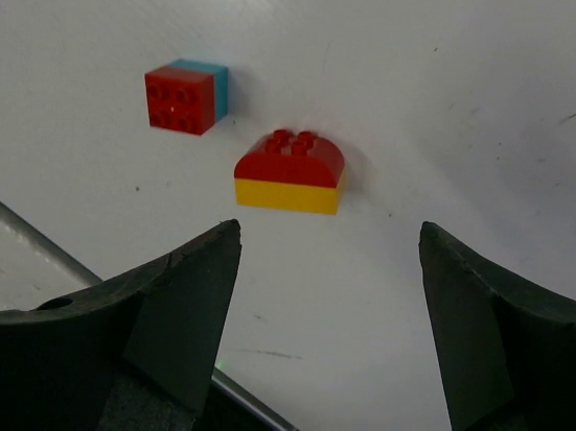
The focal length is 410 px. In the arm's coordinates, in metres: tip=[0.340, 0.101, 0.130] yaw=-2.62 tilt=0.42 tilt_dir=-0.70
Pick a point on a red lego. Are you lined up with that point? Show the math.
Red lego: at (180, 94)
Where the gripper would land: (366, 122)
Offset right in the image ≈ -0.097 m
Offset up in the image ≈ 0.024 m
Image right, in the arm's axes = (cos(yaw), sin(yaw)) = (cos(-2.62), sin(-2.62)) = (-0.867, -0.498)
Image up, in the arm's axes = (-sin(yaw), cos(yaw)) = (0.498, -0.867)
Move = offset right × image right + offset up × image up = -0.097 × (-0.867, -0.498) + 0.024 × (0.498, -0.867) = (0.096, 0.027) m
Target = tip + move = (0.340, 0.101) + (0.096, 0.027) = (0.436, 0.128) m
Distance to move = √(0.096² + 0.027²) = 0.100 m
Lined up (within 0.02 m)? 0.100 ≥ 0.02, so no
